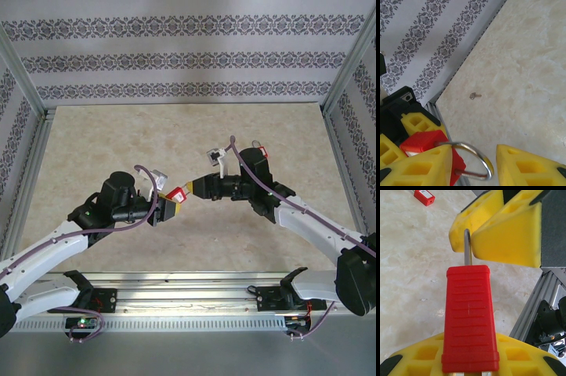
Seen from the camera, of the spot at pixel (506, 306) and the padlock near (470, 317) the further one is the spot at pixel (506, 306).
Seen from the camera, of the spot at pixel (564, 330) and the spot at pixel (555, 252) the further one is the spot at pixel (564, 330).
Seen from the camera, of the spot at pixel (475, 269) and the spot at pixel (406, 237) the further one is the spot at pixel (406, 237).
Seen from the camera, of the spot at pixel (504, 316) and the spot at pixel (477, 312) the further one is the spot at pixel (504, 316).
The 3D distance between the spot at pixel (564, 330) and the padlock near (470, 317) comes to 40 cm.
